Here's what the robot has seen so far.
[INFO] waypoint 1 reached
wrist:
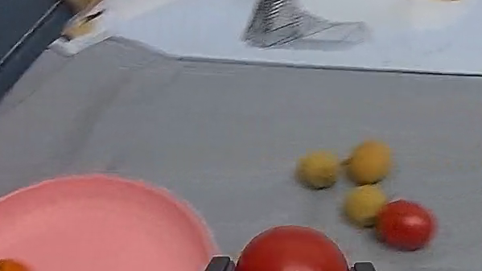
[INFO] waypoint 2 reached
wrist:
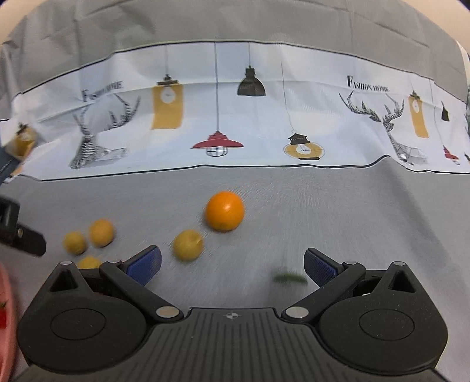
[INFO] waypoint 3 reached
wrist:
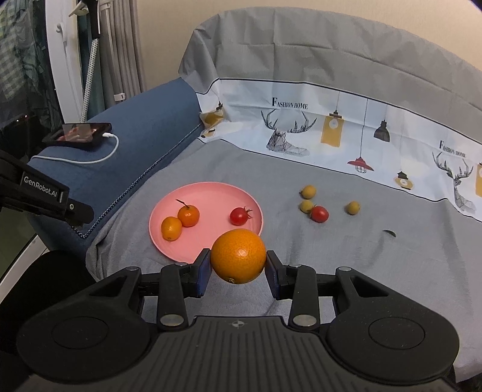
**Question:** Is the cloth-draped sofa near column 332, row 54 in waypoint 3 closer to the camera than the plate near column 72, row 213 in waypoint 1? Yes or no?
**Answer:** no

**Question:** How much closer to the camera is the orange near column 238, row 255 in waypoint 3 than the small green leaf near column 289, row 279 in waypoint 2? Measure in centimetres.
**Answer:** 5.2 centimetres

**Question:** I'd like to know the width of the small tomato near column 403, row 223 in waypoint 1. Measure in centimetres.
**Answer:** 3.7 centimetres

